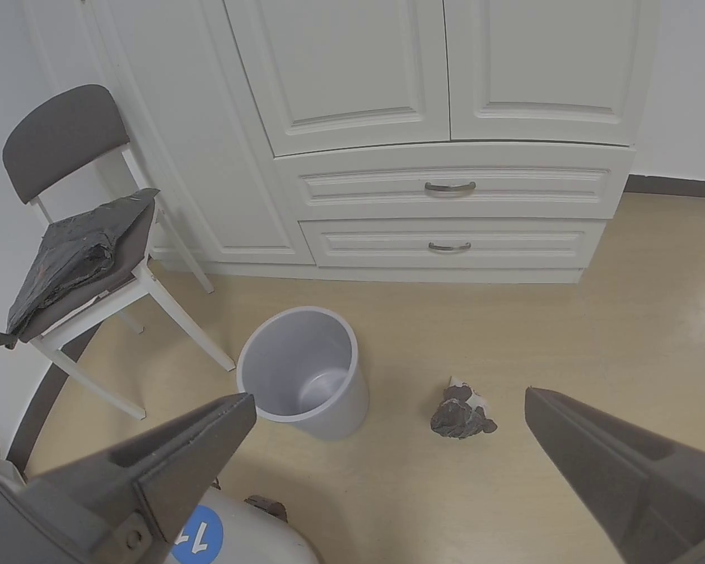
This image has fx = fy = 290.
- Compute the depth of the point at (263, 330) in camera coordinates. Use cm. Answer in a sentence.
- That's 57.3 cm.
- Can you tell how far the point at (519, 272) is from the camera? Use cm. Tell me briefly.
- Around 73.3 cm.
- For this image, determine the depth of the point at (532, 109). Use cm. Tell me briefly.
- Estimated at 41.5 cm.
- From this vantage point, how far off is the point at (285, 189)? Use cm. Tell me briefly.
- Roughly 69.2 cm.
- Estimate how far from the lens the point at (552, 421) is. Use cm. Tell me briefly.
- Maybe 7.2 cm.
- whats closer to the camera the point at (412, 69) or the point at (390, 228)
Tell me briefly.
- Closer: the point at (412, 69)
- Can you measure the point at (532, 109) to the point at (390, 228)? Use cm. Answer in a sentence.
- It's about 42.2 cm.
